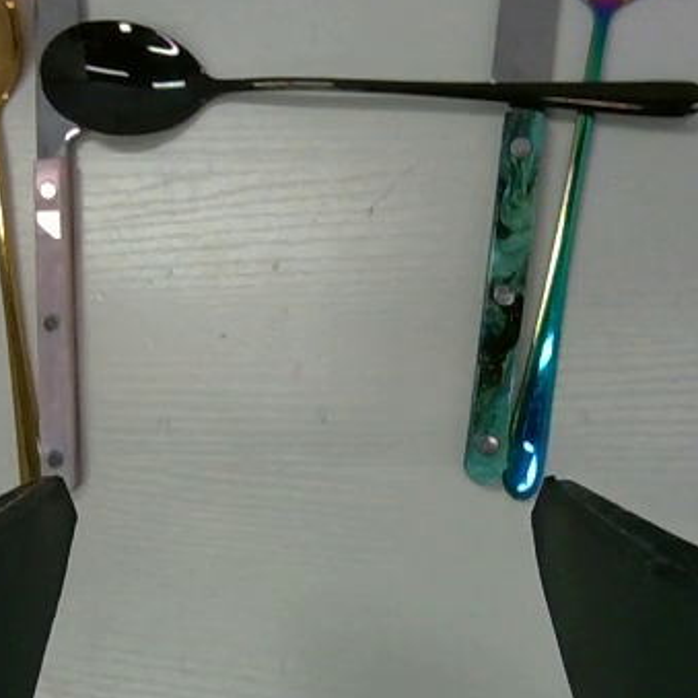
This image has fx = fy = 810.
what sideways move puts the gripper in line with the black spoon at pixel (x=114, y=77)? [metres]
left 0.061m
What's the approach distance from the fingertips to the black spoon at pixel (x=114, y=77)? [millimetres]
165mm
